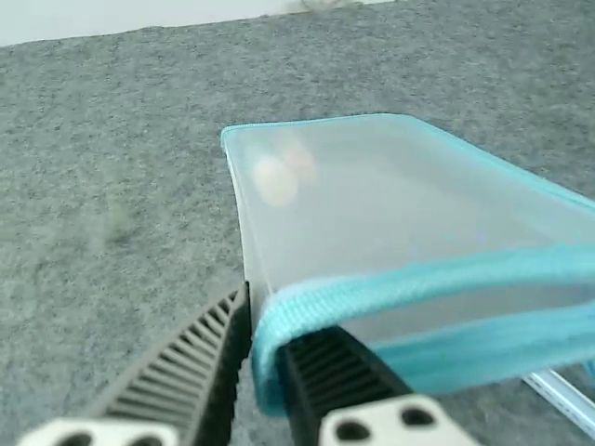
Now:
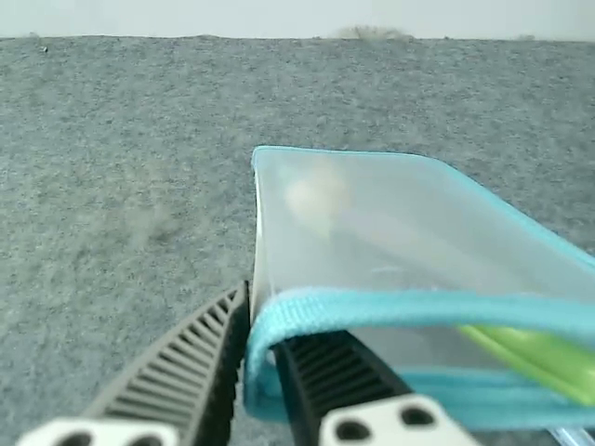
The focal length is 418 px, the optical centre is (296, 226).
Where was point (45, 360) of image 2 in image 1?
[11, 379]
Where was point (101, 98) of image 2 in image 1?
[47, 105]
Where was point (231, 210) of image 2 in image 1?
[191, 202]
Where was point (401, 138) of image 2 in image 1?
[358, 108]
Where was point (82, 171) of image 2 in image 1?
[33, 182]
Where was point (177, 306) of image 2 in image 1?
[143, 307]
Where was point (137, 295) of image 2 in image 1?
[101, 302]
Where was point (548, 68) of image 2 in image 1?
[501, 18]
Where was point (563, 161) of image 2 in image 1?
[524, 110]
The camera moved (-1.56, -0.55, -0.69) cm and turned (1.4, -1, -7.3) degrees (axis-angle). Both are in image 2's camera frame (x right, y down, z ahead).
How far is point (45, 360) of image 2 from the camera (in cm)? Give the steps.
Match in image 1: (11, 379)
Lens distortion: small
With the camera's turn undone = (11, 379) rotated by (-1.4, 1, 7.3) degrees = (2, 352)
Parallax in x = 2 - 45 = -43 px
Pixels from centre = 2 - 296 = -294 px
Depth = (focal length × move right - pixels from centre × move ahead) / parallax = (418 × (-1.56) - (-294) × (-0.69)) / (-43) = (-652.08 - 202.86) / (-43) = -854.94 / (-43) = 19.9 cm
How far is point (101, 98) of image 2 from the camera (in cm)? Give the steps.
Match in image 1: (47, 105)
Lens distortion: small
With the camera's turn undone = (47, 105) rotated by (-1.4, 1, 7.3) degrees = (75, 88)
Parallax in x = 75 - 101 = -26 px
Pixels from centre = 75 - 296 = -221 px
Depth = (focal length × move right - pixels from centre × move ahead) / parallax = (418 × (-1.56) - (-221) × (-0.69)) / (-26) = (-652.08 - 152.49) / (-26) = -804.57 / (-26) = 30.9 cm
